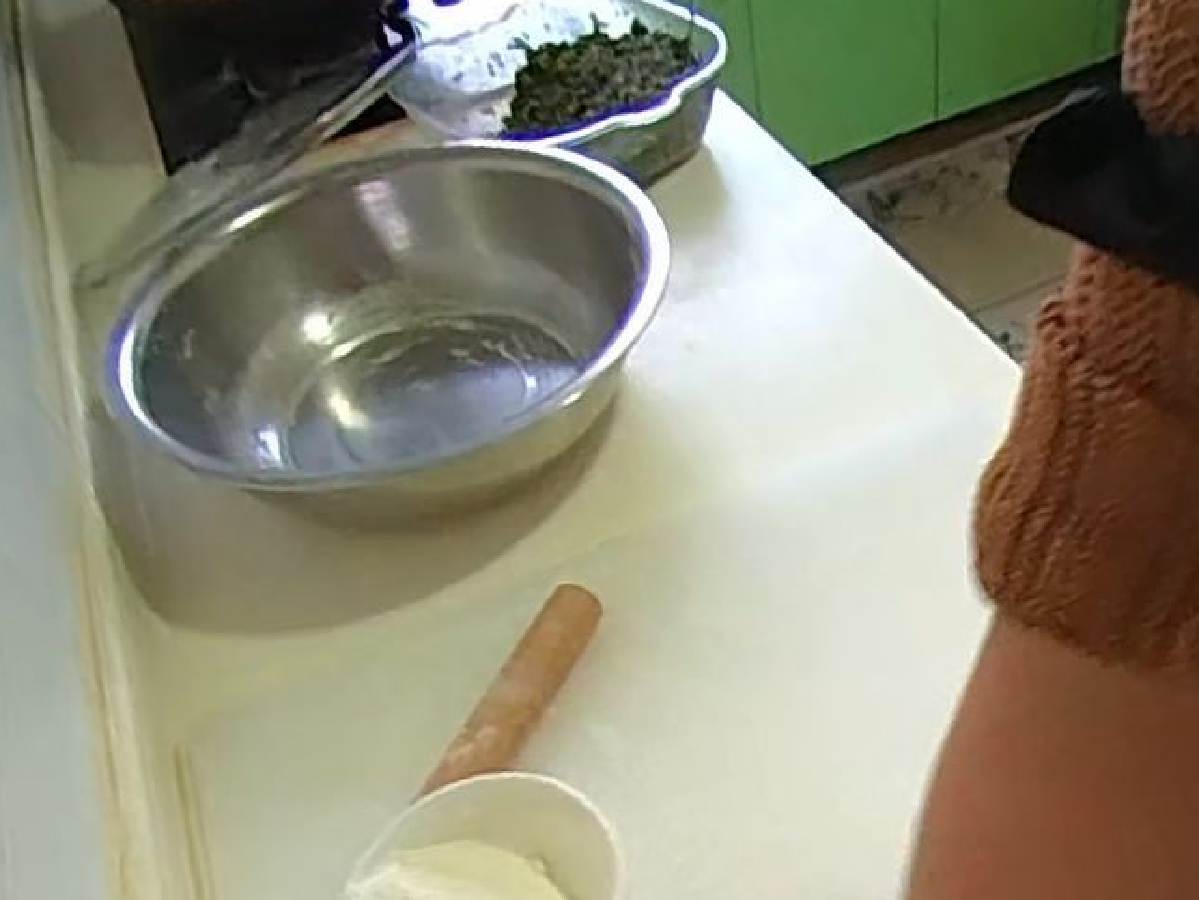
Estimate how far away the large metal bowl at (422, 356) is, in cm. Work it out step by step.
Edge pixels: (112, 331), (646, 331)
Physical span: about 34.8 cm
Apparent span = 646 - 112 = 534 px
Focal length: about 1180 px
Depth = focal length * physical span / apparent span = 1180 * 34.8 / 534 = 76.9 cm
